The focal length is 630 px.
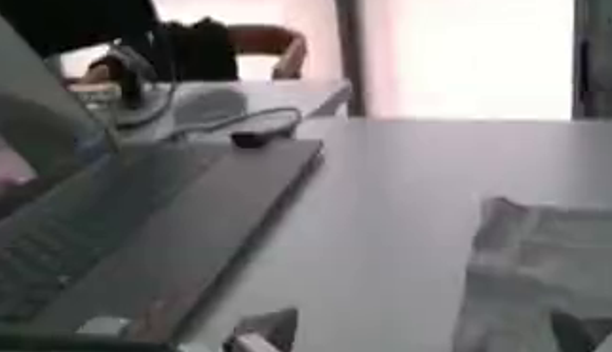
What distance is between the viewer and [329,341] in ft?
1.24

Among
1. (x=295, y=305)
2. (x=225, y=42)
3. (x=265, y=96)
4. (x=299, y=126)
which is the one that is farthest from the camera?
(x=225, y=42)

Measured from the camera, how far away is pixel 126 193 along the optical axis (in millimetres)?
617

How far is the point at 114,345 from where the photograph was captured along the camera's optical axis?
0.39 meters

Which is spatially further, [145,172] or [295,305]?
[145,172]

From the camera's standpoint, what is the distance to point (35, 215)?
0.59 m

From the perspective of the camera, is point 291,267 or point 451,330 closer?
point 451,330

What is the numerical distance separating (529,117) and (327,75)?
66.2cm

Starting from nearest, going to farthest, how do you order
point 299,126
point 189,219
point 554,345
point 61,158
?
1. point 554,345
2. point 189,219
3. point 61,158
4. point 299,126

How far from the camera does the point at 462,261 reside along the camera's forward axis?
0.44 metres

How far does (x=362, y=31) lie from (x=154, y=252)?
5.098 feet

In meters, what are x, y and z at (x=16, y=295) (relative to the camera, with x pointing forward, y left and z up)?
(0.457, 0.195, -0.081)

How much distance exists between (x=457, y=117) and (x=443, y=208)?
1.43 meters

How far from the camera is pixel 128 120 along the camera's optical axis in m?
0.90

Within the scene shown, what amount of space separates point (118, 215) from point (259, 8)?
1.61 meters

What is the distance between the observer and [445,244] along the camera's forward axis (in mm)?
462

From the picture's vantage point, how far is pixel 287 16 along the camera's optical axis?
2039mm

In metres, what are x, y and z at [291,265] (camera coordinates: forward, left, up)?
(0.470, 0.009, -0.066)

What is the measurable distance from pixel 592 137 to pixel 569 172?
101mm

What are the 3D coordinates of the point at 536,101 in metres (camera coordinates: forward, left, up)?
(1.766, -0.677, 0.218)

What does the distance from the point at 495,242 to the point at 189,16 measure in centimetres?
190.9

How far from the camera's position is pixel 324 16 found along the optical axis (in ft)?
6.52

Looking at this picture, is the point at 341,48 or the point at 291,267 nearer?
the point at 291,267
